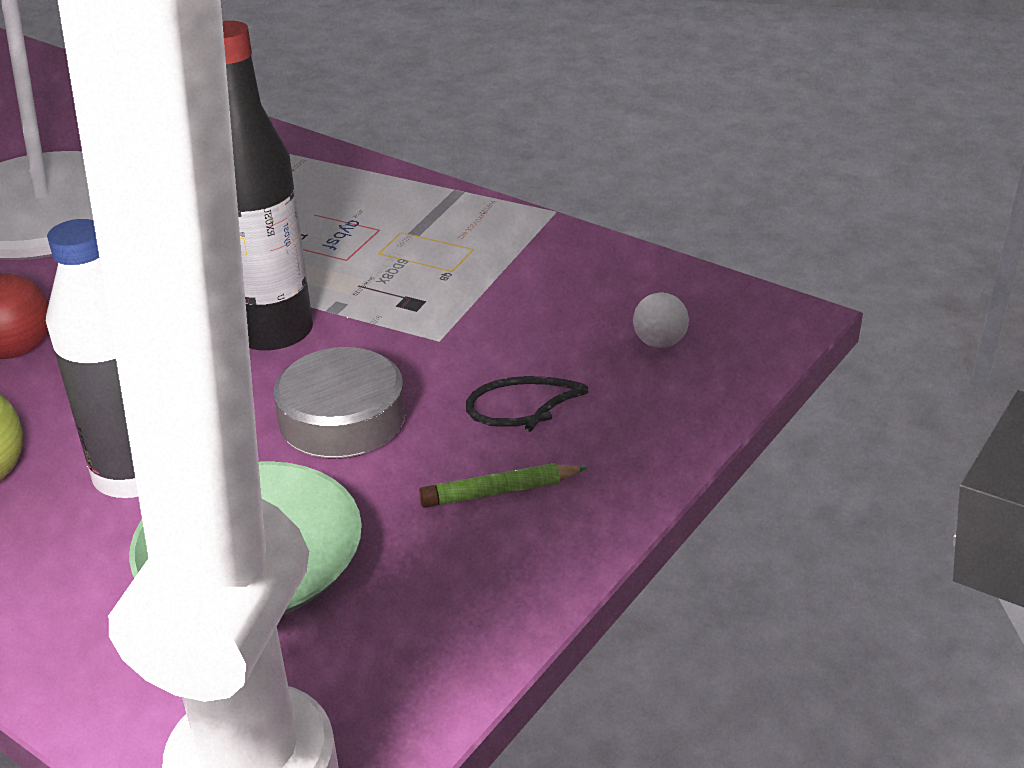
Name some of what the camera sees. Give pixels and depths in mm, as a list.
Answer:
- bottle [264, 209]: 871 mm

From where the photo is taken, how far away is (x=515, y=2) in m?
3.602

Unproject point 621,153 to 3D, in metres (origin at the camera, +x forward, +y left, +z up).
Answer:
(2.850, -0.243, 0.511)

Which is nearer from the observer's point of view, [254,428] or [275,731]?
[254,428]

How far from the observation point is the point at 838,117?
2.971 meters

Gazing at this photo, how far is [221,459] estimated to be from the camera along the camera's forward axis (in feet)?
1.582

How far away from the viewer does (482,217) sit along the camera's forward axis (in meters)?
1.087

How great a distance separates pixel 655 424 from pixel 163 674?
41.1 cm

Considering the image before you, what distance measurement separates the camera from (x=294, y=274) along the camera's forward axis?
915 mm

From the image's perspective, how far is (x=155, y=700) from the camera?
2.237 ft

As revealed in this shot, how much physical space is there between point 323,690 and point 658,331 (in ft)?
1.183

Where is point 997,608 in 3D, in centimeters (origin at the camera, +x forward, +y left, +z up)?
(174.7, -66.0, -30.5)

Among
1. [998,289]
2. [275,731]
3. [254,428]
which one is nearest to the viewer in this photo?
[254,428]

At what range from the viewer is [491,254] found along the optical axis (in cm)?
103.8

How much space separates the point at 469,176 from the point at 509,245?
1.765 meters

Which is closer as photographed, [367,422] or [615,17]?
[367,422]

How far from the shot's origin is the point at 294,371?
85.7 centimetres

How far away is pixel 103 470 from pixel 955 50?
2.967 m
